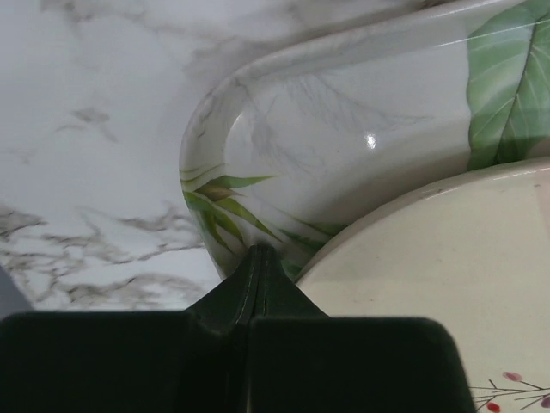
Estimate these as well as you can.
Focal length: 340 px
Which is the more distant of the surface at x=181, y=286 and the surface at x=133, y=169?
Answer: the surface at x=181, y=286
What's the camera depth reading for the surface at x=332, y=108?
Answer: 4.3 in
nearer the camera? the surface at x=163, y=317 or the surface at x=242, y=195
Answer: the surface at x=163, y=317
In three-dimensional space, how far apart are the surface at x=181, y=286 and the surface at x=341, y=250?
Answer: 3.4 in
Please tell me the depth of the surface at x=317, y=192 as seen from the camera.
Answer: 5.0 in
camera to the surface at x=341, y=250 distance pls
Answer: 5.2 in
